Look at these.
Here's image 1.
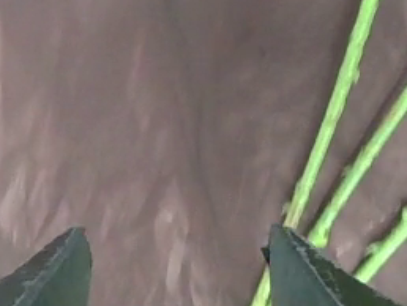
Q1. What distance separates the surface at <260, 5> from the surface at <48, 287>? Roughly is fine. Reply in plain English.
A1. 14 centimeters or so.

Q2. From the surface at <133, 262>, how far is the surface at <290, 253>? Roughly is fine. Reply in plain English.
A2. Just about 15 centimeters.

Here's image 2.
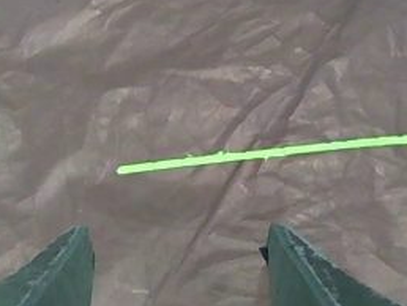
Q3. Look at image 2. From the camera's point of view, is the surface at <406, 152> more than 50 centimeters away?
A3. no

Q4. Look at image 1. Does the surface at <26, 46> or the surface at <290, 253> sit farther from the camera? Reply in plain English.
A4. It would be the surface at <26, 46>.

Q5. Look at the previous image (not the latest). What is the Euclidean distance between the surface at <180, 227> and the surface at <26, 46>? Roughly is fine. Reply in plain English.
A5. Roughly 10 centimeters in a straight line.

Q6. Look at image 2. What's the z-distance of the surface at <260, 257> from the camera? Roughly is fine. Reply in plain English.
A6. Its depth is about 37 centimeters.

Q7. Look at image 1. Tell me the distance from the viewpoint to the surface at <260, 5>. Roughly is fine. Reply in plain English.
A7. 21 centimeters, roughly.

